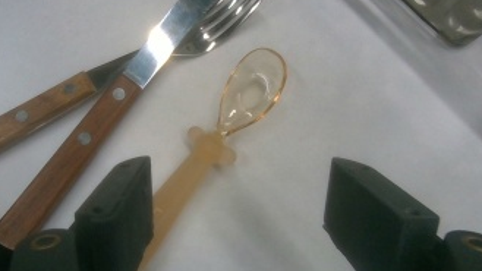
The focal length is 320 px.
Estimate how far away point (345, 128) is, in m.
0.165
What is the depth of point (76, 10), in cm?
18.0
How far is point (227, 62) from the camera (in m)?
0.173
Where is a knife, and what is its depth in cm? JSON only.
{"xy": [28, 213], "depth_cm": 14.6}
